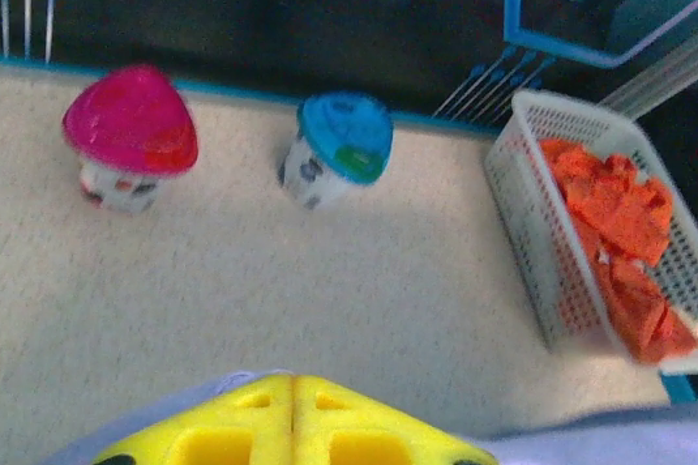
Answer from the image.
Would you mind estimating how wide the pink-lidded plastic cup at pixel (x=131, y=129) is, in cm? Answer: ~8.7cm
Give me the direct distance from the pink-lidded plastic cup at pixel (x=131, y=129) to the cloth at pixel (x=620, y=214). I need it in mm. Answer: ~574mm
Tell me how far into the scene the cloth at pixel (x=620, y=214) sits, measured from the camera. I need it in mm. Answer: ~610mm
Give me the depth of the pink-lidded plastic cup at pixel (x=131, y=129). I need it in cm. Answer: ~36.8cm
